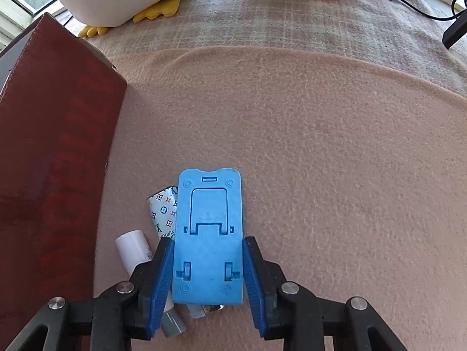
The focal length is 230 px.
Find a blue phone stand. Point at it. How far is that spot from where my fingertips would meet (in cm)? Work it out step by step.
Where the fingertips would meet: at (208, 247), depth: about 12.9 cm
Blue phone stand: at (208, 239), depth: about 12.0 cm
Forward = object depth - fingertip depth = 12.0 - 12.9 = -0.9 cm
Right of the fingertips: about 0.0 cm
Down from the fingertips: about -0.7 cm
Distance = sqrt(forward^2 + right^2 + down^2) = sqrt((-0.9)^2 + 0.0^2 + (-0.7)^2) = 1.1 cm
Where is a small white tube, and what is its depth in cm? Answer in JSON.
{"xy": [134, 248], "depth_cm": 13.4}
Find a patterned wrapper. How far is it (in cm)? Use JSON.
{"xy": [162, 208], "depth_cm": 14.1}
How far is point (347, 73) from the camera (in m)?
0.130
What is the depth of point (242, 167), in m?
0.141
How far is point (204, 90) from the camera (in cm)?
16.0
